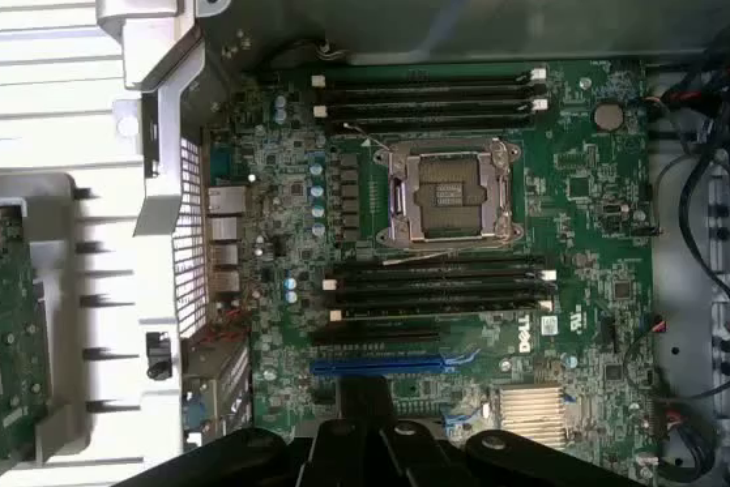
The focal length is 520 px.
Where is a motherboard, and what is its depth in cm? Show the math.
Pixel: (436, 227)
Opposite edges: (426, 65), (436, 422)
Size in pixels = √((436 − 426)² + (422 − 65)²) = 357 px
Real size ≈ 24.8 cm
Distance from the camera = focal length × real size / size in pixels = 520 × 24.8 / 357 = 36.1 cm
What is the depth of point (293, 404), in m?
0.36
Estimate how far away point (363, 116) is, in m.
0.35
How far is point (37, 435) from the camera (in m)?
0.34
